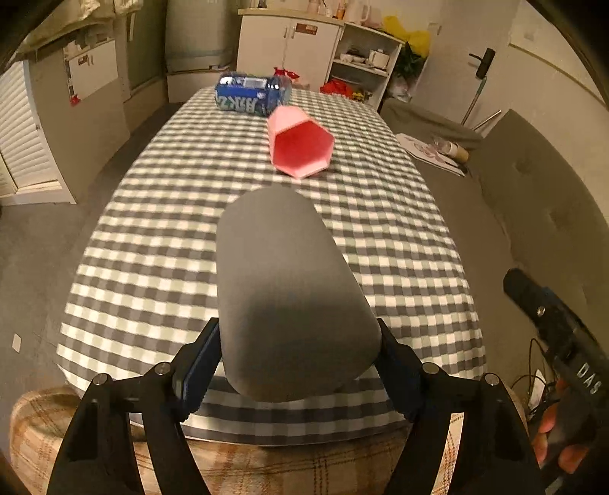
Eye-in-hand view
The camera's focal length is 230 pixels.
(1) How far off is the checkered table near [152, 248] from whoever took this picture?
Solution: ~0.171 metres
(2) Work out how far pixel [466, 147] is from the camera's viewpoint.
Solution: ~0.842 metres
(3) Estimate the distance that separates pixel [176, 300] and the checkered table near [152, 248].
Solution: ~0.055 metres
(4) Any idea how far the grey cup near [286, 286] is from the pink hexagonal cup near [301, 143]?
Solution: ~0.181 metres
(5) Next: the grey cup near [286, 286] or the blue pack near [253, 95], which is closer to the camera?
Solution: the grey cup
(6) Determine the additional camera distance of the pink hexagonal cup near [301, 143] over pixel [251, 273].
Solution: ~0.124 metres
(7) checking depth order, pixel [176, 300] or pixel [300, 270] nearer the camera?
Solution: pixel [300, 270]
